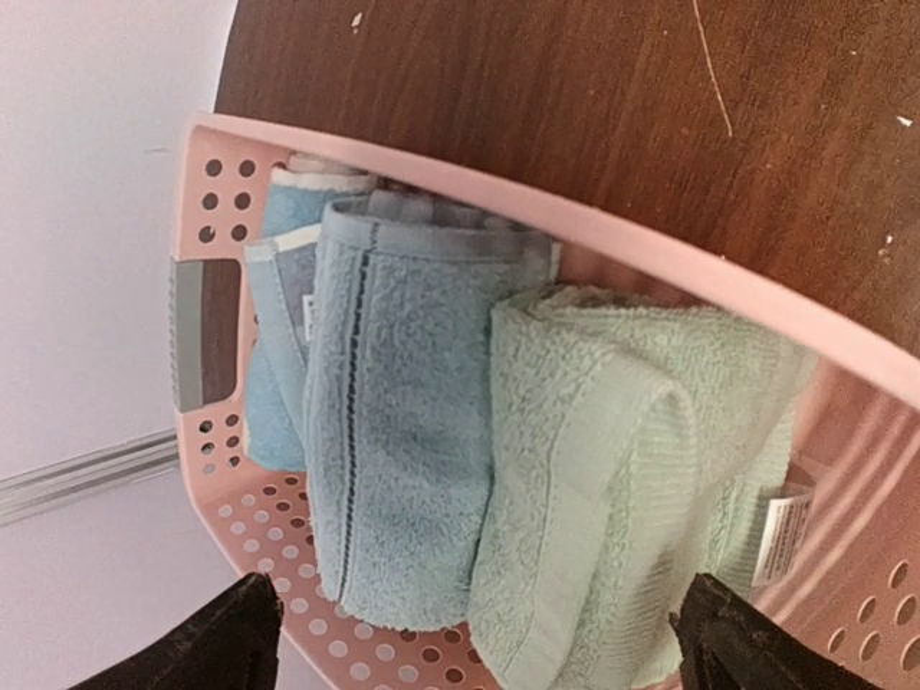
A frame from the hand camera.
Suppose the picture is rotated 270 degrees counterclockwise. Is the pink perforated plastic basket at pixel [851, 590] then in the top or bottom half?
bottom
If you had to point to where the pink perforated plastic basket at pixel [851, 590] isn't, would you point left or right of centre?
left
Is the towel at pixel [643, 417] closer to the image's left edge than to its right edge?
no
